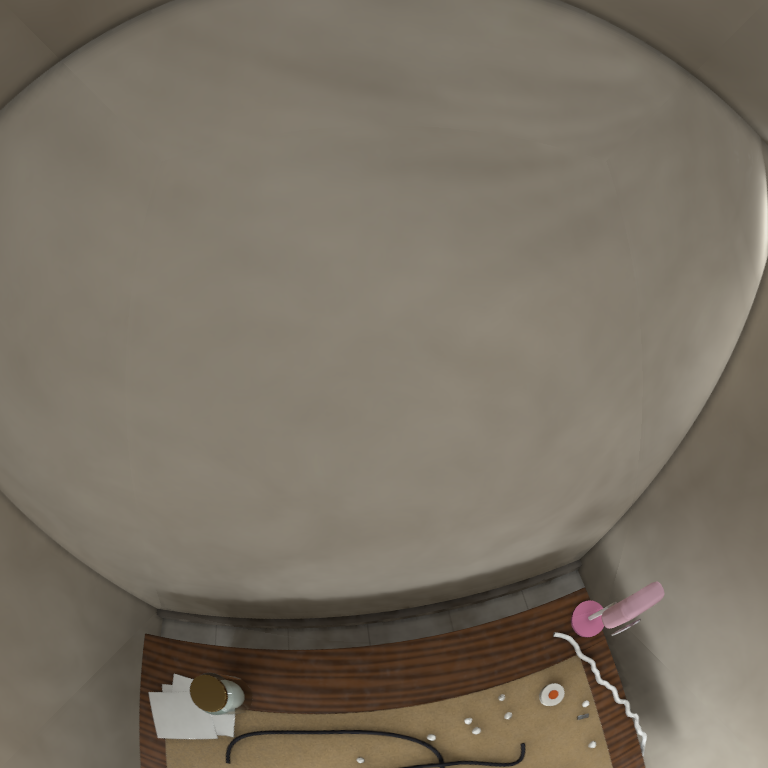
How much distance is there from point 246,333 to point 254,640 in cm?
204.8

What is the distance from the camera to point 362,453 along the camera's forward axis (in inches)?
26.53

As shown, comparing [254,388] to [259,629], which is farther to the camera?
[259,629]

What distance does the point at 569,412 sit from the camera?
70.1 cm

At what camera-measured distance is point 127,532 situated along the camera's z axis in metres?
0.813

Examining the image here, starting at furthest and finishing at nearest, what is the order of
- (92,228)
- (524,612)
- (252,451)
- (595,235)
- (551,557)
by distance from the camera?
1. (551,557)
2. (524,612)
3. (252,451)
4. (595,235)
5. (92,228)

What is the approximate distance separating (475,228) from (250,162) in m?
0.316

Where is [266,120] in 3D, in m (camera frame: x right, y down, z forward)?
(-0.143, -0.320, 0.292)

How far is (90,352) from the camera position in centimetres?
42.9

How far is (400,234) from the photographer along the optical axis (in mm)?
414

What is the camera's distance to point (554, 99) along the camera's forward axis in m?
0.296

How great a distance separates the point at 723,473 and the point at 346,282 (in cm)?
147.2

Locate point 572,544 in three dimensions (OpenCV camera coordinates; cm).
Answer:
(101.7, 86.6, 142.9)

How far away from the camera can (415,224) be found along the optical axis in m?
0.407

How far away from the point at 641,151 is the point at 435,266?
0.444 m

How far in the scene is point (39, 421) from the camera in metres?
0.489

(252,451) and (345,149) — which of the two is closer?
(345,149)

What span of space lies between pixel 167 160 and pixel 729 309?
4.437 feet

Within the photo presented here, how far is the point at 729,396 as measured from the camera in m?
0.729

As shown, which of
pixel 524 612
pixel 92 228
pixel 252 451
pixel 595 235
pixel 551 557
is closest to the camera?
pixel 92 228

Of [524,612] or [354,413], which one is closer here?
[354,413]

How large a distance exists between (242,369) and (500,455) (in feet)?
1.989

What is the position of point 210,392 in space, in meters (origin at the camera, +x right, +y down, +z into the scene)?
(-0.306, 0.015, 0.526)
